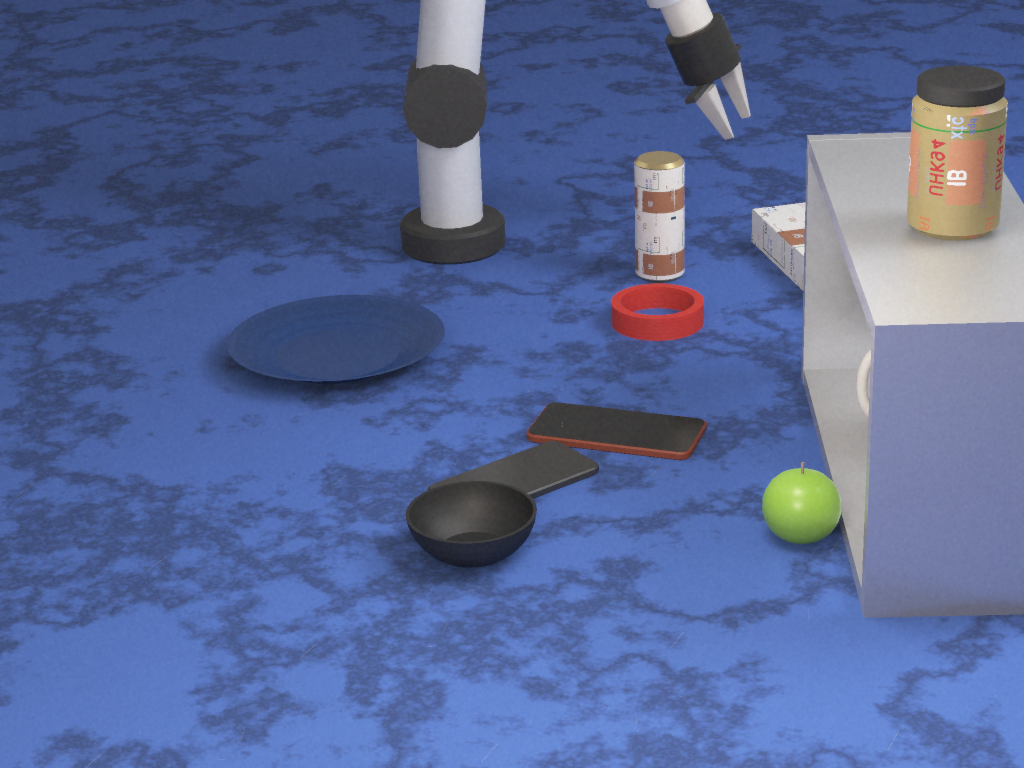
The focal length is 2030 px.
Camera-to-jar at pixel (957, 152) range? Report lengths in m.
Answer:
1.57 m
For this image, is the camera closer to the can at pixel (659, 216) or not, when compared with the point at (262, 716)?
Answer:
nope
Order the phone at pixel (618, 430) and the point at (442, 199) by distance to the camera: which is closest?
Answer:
the phone at pixel (618, 430)
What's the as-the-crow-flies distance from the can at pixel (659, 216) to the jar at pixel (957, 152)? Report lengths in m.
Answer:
0.62 m
